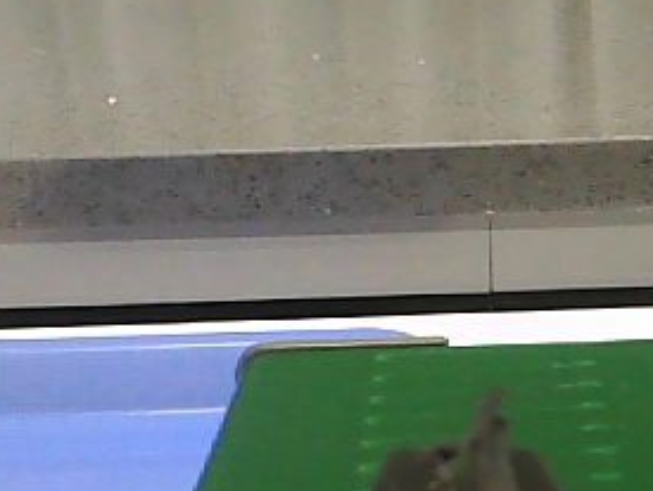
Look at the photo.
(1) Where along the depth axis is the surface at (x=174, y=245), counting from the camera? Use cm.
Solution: It's 64.2 cm away.
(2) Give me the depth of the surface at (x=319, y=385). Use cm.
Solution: Estimated at 41.9 cm.
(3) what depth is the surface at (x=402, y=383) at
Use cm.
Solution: The camera is 41.5 cm from the surface at (x=402, y=383).
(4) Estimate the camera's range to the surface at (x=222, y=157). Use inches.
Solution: The surface at (x=222, y=157) sits about 24.0 in away.
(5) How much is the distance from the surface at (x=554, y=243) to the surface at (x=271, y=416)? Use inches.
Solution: Approximately 10.3 in.
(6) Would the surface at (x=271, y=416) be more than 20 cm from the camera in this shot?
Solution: yes
